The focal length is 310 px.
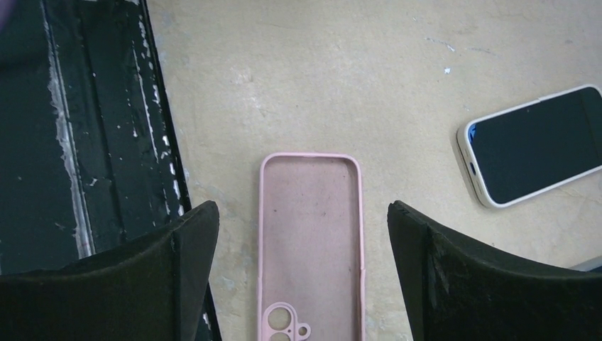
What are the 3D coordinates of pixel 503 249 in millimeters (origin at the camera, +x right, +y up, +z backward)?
(164, -61, -254)

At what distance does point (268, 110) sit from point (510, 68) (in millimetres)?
223

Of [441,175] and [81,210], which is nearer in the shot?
[81,210]

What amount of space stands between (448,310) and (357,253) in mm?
148

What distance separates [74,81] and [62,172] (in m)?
0.064

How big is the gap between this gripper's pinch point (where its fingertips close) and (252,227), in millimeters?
86

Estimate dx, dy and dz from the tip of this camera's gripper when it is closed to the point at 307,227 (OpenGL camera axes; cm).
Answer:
(0.2, -2.4, -8.0)

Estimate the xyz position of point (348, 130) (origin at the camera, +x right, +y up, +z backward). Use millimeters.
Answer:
(33, 36, -244)

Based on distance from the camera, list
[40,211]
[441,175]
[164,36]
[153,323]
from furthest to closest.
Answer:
[441,175] → [164,36] → [40,211] → [153,323]

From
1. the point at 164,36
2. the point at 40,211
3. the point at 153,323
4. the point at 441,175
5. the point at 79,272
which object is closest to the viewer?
the point at 79,272

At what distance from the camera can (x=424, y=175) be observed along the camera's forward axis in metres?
0.250

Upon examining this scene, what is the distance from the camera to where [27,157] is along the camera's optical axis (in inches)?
7.82

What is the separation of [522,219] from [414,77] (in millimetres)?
152

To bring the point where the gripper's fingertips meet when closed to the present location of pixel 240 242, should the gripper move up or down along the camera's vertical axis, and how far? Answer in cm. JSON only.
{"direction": "down", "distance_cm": 3.3}

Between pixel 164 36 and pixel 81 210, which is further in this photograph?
pixel 164 36

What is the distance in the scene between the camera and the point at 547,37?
0.288 metres

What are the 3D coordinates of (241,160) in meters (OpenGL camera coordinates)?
(-0.049, 0.011, -0.228)

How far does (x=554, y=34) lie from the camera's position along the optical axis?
0.952 ft

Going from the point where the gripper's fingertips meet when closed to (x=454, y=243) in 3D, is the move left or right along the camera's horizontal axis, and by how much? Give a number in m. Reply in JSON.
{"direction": "right", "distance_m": 0.046}

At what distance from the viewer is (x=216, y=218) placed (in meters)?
0.146

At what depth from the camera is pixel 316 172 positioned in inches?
9.27

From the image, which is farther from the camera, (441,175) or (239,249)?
(441,175)

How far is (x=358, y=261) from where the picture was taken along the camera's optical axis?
0.763 feet

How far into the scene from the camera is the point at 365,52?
0.837 ft

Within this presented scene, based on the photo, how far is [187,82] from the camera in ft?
0.751

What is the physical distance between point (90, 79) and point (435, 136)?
0.869 ft
